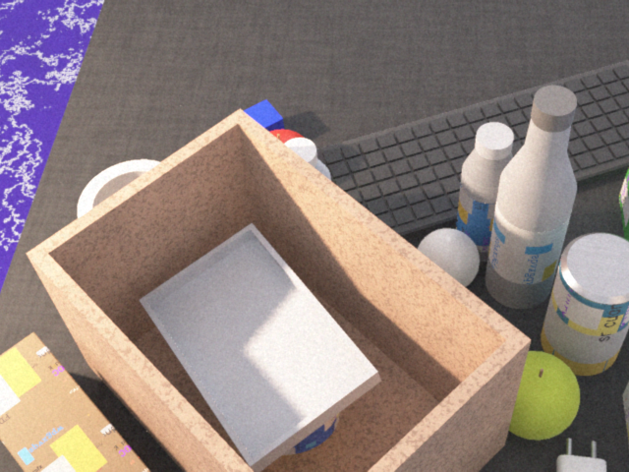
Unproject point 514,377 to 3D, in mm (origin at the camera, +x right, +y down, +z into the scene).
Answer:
(137, 97, 623)

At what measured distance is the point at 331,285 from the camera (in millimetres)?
785

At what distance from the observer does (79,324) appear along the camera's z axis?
2.236ft

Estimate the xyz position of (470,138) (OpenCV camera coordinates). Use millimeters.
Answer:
(156, -98, 908)

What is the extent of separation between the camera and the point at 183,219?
75.3cm

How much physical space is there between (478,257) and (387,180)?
0.438 feet

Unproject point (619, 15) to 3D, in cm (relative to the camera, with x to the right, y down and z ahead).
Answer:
(34.6, -25.0, 102.3)

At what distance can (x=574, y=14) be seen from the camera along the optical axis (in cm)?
102.9

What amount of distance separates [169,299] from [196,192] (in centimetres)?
9.0

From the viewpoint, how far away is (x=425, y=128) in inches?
36.14

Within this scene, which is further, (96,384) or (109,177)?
(109,177)

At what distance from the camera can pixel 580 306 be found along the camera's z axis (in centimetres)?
68.3

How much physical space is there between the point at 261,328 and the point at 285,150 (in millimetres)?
139

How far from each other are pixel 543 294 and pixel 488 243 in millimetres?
66

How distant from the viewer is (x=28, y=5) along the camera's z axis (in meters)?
2.219

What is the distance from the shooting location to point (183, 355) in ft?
2.304

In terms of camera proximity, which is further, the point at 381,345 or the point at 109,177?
the point at 109,177

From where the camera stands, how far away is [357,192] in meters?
0.875

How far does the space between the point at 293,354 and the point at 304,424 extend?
0.066 m

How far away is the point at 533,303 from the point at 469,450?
0.191 metres
